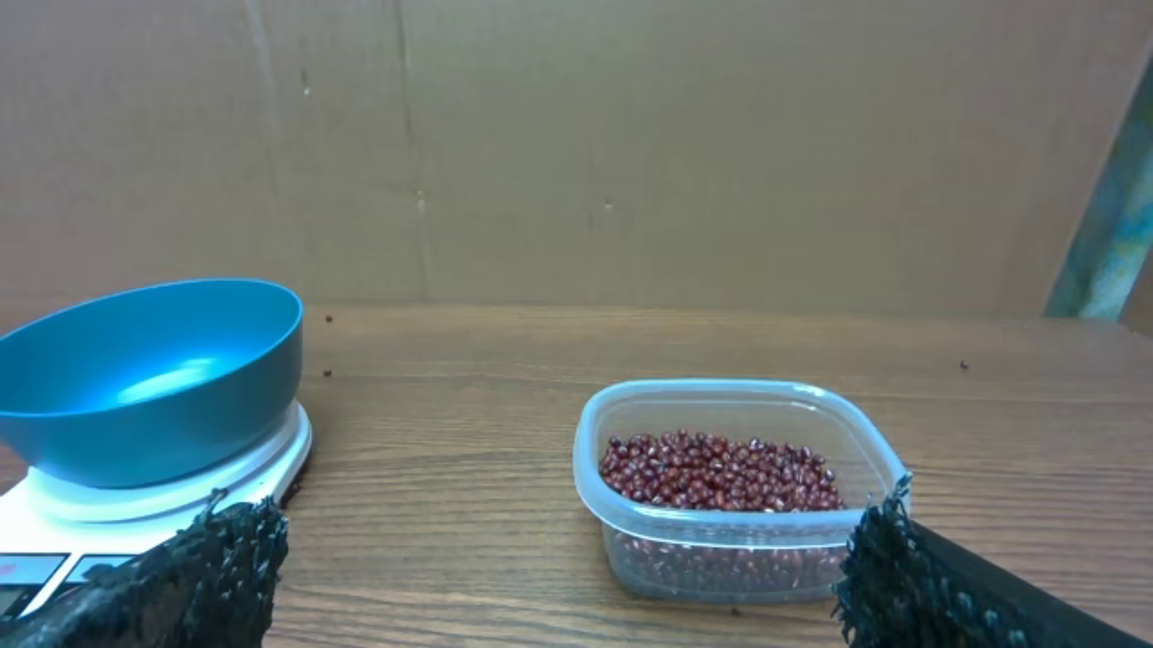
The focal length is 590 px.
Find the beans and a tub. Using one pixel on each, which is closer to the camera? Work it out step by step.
Beans: pixel (719, 472), depth ~ 32.1 cm
Tub: pixel (721, 548), depth ~ 24.6 cm
Comparison: 24.6 < 32.1
Answer: tub
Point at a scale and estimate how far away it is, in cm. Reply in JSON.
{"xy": [172, 490], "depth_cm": 31.4}
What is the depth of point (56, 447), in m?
0.276
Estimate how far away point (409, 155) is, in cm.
57.1
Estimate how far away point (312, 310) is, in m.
0.621
